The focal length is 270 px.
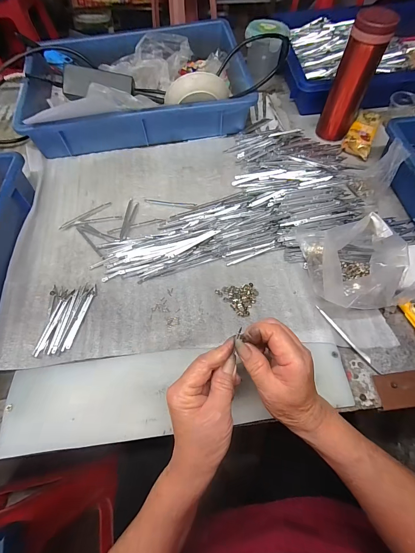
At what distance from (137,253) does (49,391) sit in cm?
21.0

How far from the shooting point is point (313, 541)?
282mm

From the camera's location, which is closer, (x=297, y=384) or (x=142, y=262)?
(x=297, y=384)

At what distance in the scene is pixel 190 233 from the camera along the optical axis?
430 millimetres

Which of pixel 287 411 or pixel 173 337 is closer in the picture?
pixel 287 411

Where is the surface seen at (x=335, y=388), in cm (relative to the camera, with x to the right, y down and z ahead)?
(15.2, 13.3, 32.3)

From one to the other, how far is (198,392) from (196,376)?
1.4cm

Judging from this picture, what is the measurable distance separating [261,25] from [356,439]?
70.3 cm

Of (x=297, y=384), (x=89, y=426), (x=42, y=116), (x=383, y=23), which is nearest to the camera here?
(x=297, y=384)

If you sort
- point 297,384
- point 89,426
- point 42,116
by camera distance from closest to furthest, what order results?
point 297,384
point 89,426
point 42,116

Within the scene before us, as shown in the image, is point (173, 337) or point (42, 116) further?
point (42, 116)

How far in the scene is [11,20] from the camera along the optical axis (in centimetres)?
124.7

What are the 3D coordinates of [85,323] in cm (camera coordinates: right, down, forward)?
(-16.6, 6.4, 37.3)

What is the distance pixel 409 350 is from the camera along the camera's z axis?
0.35 metres

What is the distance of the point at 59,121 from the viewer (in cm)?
46.9

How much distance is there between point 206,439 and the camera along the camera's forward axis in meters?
0.22

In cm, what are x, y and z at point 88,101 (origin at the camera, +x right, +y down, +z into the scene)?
(-20.4, -30.0, 46.8)

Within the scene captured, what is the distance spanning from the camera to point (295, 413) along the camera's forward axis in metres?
0.25

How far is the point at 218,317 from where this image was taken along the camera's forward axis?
37.2 cm

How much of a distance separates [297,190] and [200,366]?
0.34 metres

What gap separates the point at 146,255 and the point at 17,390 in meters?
0.23

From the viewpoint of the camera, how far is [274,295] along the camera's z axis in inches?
15.29

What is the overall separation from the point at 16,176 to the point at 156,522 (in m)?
0.48
